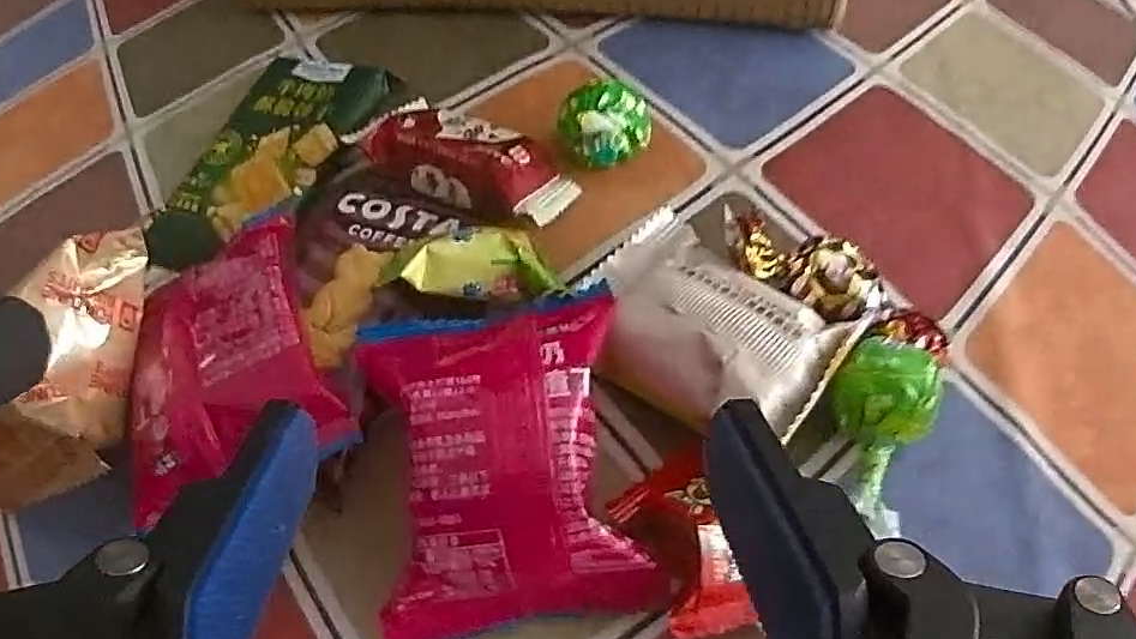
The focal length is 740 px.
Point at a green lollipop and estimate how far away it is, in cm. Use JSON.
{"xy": [602, 118], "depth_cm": 19.4}
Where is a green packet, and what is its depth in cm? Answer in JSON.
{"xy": [275, 145], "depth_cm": 21.5}
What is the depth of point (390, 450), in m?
0.160
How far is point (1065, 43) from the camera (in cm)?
22.7
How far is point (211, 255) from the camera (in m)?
0.195
